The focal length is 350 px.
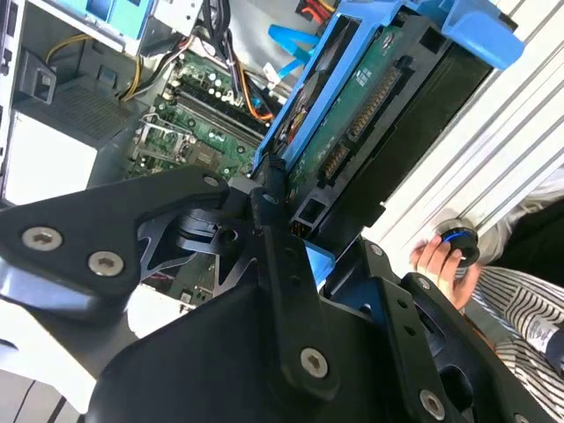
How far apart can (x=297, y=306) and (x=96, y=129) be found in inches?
14.57

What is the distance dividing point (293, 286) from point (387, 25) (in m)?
0.09

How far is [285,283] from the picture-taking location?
0.269 ft

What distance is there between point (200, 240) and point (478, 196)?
1.750 feet

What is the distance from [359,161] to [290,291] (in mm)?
54

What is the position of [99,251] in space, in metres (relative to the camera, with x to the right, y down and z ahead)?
(-0.037, 0.009, 0.071)

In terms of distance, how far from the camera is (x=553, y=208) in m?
0.72

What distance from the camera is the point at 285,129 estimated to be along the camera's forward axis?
0.604 ft

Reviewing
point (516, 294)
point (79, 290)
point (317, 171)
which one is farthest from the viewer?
point (516, 294)

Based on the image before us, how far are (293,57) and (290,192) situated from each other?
352mm

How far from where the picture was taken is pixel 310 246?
0.409 ft

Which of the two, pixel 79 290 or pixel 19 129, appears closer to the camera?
pixel 79 290

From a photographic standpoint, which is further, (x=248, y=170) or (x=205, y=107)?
(x=248, y=170)

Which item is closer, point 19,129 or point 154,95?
point 19,129

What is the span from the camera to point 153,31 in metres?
0.31

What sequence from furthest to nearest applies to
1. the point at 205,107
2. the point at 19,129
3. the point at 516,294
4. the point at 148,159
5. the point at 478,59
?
the point at 516,294 → the point at 148,159 → the point at 205,107 → the point at 19,129 → the point at 478,59

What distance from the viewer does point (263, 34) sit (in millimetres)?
430

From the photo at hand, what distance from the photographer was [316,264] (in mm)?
128

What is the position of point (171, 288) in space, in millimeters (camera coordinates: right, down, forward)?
(-138, 101, 440)

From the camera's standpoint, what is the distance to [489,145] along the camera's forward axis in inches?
19.25

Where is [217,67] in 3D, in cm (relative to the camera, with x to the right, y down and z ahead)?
(-8.0, -17.7, 43.6)

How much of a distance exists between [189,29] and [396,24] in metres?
0.22

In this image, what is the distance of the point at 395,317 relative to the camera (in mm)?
90
